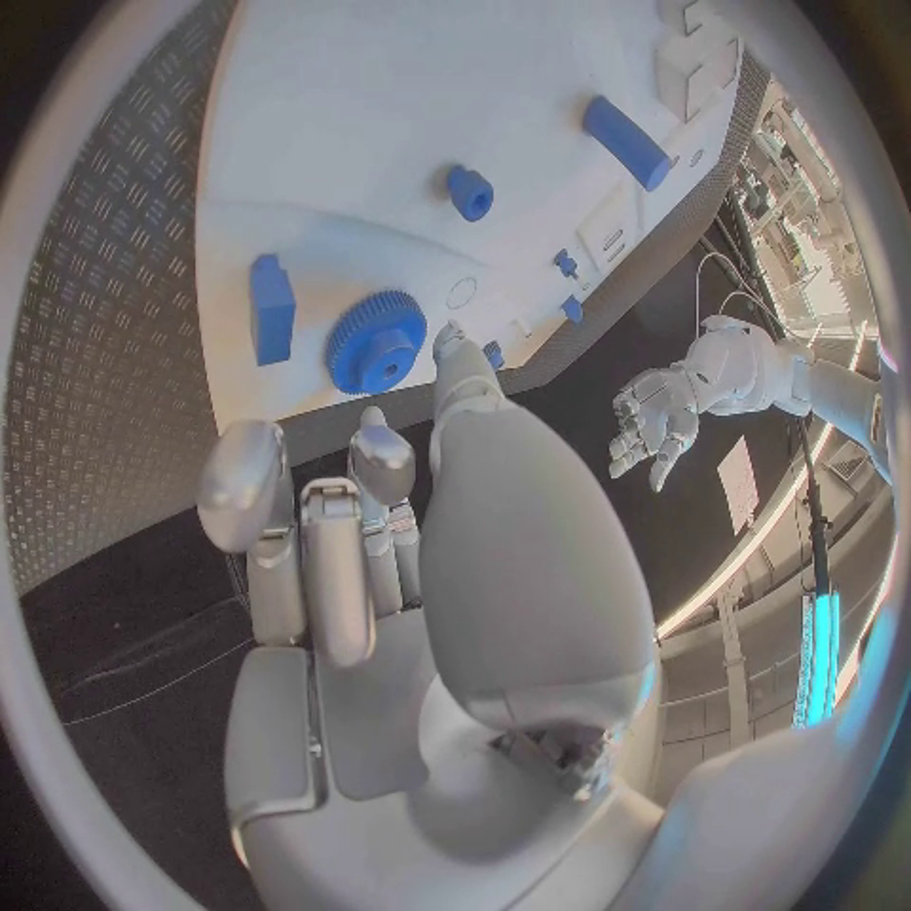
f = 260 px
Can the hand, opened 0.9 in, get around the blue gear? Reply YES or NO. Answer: NO
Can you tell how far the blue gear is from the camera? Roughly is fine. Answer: 5 in
